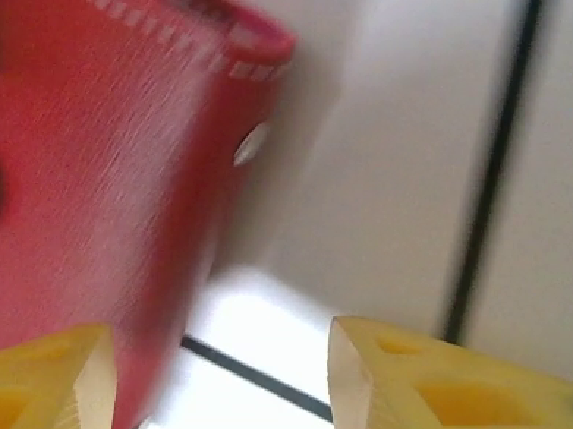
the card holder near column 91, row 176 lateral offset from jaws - Left: 0.021m.
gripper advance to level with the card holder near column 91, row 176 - 0.015m.
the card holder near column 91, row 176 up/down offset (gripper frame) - Up: 0.024m.
